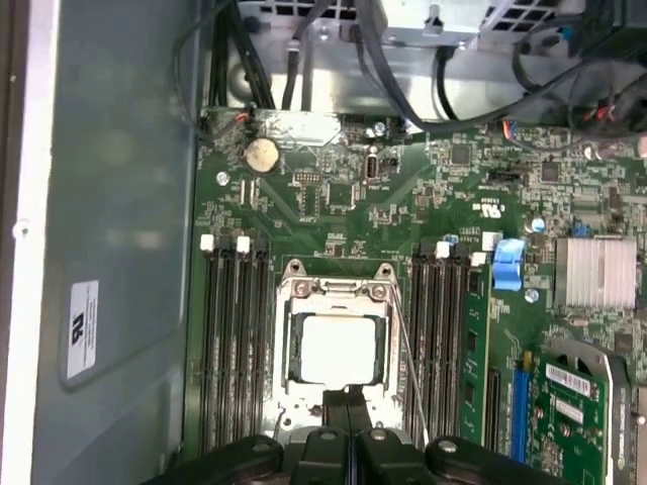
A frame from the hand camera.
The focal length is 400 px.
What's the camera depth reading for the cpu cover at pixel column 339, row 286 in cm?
23.9 cm
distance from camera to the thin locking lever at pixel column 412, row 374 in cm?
24.2 cm
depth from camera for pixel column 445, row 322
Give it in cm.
24.3 cm
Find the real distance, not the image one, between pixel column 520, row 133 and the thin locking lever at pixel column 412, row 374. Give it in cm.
16.5 cm
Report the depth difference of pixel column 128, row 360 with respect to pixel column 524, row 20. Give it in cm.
-7.7 cm
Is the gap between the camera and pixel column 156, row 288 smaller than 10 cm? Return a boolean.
false
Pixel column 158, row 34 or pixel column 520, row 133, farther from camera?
pixel column 520, row 133
